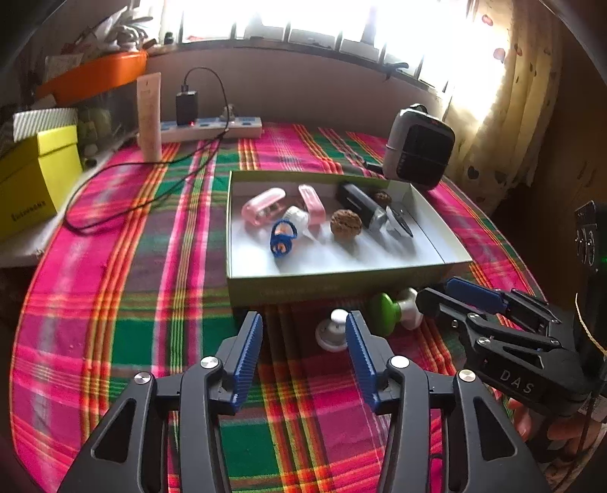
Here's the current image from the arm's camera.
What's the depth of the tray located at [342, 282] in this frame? 16.7 centimetres.
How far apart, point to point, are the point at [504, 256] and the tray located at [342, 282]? 35.0 centimetres.
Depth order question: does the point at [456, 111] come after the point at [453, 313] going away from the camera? Yes.
